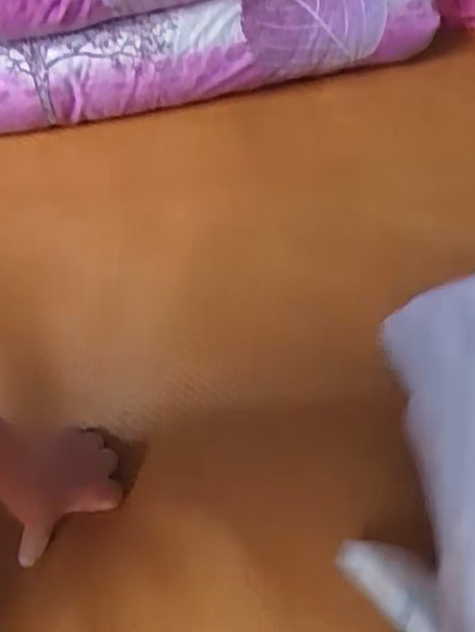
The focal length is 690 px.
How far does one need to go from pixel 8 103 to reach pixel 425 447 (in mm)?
566

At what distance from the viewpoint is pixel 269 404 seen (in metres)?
0.617

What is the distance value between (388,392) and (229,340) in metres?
0.157

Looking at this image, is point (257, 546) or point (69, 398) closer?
point (257, 546)

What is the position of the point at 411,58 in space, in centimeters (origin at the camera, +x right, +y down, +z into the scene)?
(21.1, -31.2, 82.2)

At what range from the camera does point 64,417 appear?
635 mm

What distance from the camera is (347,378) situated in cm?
61.5

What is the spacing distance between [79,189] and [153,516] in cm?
35.6

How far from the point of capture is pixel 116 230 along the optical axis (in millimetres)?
718

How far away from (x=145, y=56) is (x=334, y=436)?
455 mm

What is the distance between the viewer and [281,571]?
21.27 inches

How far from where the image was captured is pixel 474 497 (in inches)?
16.62

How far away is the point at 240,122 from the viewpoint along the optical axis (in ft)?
2.579

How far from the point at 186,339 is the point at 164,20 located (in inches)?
13.91

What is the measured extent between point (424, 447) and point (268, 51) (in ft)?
1.580

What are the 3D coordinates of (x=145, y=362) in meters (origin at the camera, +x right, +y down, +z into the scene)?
(-0.086, 0.043, 0.648)

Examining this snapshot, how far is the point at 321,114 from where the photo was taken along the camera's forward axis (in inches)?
30.70

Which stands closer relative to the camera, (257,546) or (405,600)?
(405,600)

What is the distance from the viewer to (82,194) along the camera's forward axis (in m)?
0.735

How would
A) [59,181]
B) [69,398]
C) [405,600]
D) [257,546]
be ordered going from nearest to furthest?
[405,600]
[257,546]
[69,398]
[59,181]

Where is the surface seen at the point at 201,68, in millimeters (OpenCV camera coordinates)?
(-40, -272, 748)

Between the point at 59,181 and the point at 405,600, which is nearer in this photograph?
the point at 405,600

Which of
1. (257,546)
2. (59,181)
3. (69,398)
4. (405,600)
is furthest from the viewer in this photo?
(59,181)
